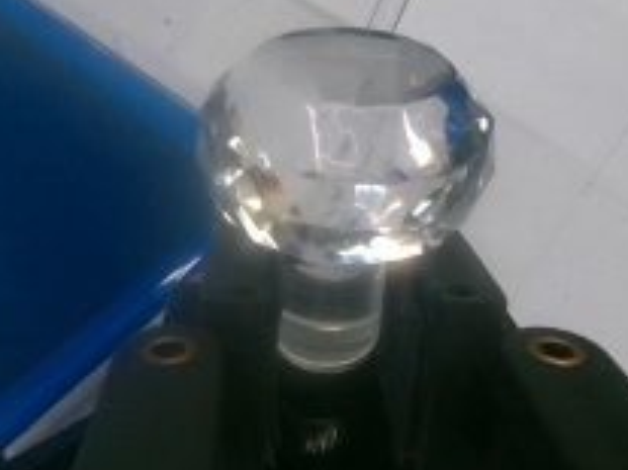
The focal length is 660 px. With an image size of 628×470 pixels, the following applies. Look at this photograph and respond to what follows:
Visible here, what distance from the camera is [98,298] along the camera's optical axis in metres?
0.13

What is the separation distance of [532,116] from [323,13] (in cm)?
7.4

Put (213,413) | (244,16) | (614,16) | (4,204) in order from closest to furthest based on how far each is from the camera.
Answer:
(213,413) < (4,204) < (244,16) < (614,16)

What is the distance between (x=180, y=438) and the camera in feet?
0.20

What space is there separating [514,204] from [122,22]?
128 mm

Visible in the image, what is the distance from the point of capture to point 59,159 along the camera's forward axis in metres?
0.15

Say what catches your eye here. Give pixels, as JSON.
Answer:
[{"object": "stamp", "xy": [344, 153]}]

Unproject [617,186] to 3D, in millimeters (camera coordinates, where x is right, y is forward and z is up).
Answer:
(83, 186, 13)

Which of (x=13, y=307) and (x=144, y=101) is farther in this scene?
(x=144, y=101)

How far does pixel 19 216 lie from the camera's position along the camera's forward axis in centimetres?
13.5

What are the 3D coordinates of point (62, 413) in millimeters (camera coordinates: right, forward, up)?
(-45, 114, -32)

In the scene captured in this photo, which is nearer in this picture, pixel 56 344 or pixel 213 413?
pixel 213 413

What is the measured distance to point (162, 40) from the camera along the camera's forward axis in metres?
0.20

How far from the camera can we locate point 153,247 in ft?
0.44

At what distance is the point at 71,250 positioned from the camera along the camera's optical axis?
5.21 inches

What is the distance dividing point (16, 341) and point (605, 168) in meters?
0.16

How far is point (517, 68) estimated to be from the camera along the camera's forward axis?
0.695 ft

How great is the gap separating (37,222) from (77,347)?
0.03m
